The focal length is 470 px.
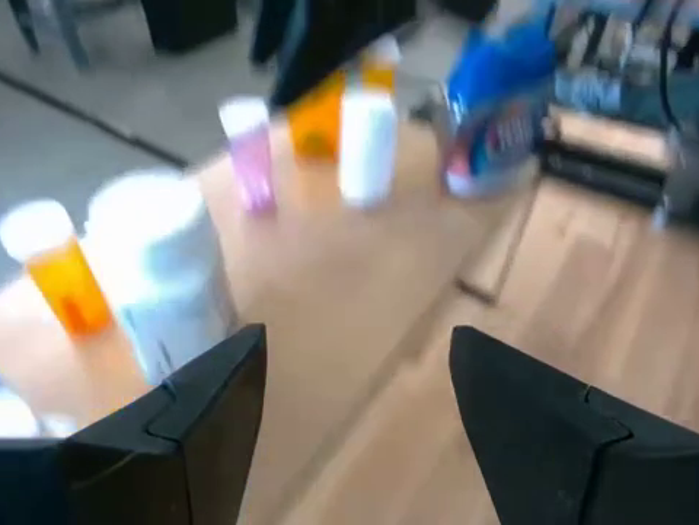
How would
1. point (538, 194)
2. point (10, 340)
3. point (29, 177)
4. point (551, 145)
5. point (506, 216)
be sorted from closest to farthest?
point (10, 340), point (506, 216), point (538, 194), point (551, 145), point (29, 177)

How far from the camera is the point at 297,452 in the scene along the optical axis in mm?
186

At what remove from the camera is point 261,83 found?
260.9 centimetres

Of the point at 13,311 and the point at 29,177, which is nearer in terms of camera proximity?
the point at 13,311

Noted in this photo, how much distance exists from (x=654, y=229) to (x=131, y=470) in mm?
596

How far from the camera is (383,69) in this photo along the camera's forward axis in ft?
1.085

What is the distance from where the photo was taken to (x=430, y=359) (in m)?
0.398

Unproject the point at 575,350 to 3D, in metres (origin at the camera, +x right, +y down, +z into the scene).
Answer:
(0.191, 0.075, 0.407)

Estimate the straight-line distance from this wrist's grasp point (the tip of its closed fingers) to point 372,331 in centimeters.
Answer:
12.1

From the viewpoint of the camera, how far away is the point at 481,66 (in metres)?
0.259

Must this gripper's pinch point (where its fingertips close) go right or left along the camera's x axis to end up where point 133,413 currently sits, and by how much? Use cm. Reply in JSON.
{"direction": "left", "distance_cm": 3.4}

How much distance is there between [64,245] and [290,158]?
18.1 cm

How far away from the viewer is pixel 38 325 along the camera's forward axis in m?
0.228

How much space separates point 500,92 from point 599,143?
0.448 m

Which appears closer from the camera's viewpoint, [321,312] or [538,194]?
[321,312]

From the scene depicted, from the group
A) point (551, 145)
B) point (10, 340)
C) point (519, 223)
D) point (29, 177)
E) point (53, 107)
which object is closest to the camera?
point (10, 340)

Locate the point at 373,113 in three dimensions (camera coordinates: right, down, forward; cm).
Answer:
(1.3, -8.3, 26.2)

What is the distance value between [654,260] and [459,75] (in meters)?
0.346

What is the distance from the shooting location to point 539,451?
73 mm

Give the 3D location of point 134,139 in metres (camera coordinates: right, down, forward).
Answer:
(-1.016, -0.582, 2.174)

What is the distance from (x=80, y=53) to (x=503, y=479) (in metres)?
3.355

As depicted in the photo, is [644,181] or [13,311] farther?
[644,181]

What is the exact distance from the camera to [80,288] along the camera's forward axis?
21.1cm

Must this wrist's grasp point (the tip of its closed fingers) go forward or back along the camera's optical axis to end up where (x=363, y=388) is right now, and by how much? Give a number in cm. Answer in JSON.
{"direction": "forward", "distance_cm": 9.7}

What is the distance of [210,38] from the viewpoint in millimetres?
2953

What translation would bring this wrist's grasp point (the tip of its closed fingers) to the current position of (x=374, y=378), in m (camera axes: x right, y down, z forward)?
(0.007, 0.032, 0.102)

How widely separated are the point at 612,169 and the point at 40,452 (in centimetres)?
65.4
